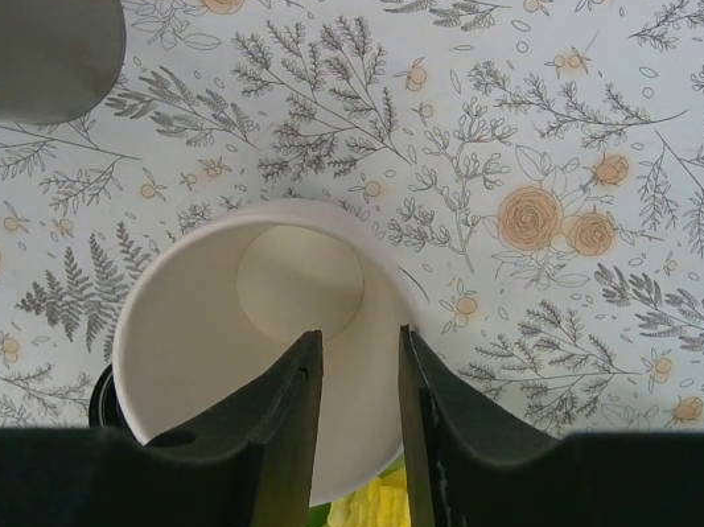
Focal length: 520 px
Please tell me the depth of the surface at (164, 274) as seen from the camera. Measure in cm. 14.5 cm
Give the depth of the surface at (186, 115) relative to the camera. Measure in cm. 30.5 cm
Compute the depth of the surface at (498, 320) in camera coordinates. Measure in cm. 32.8 cm
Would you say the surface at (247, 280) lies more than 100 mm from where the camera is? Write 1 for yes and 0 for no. 1
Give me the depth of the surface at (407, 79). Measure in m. 0.299 m
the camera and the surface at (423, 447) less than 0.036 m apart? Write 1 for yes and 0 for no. 0
